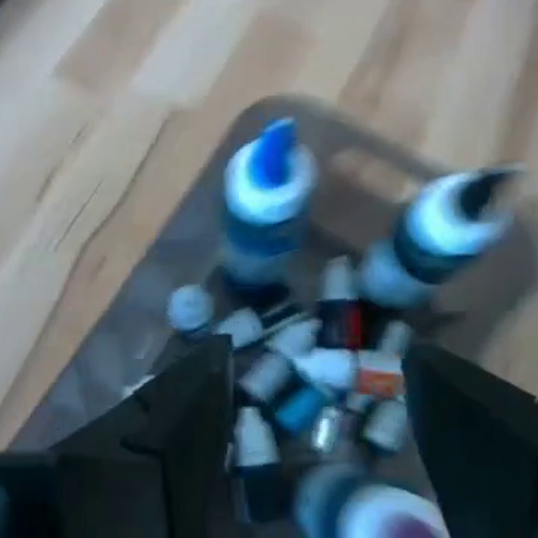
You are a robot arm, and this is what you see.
(1) In this picture, how far from the camera is the white cap near (190,311)?
Solution: 22.7 cm
(2) open gripper how much for the white cap near (190,311)?
Solution: 2.1 cm
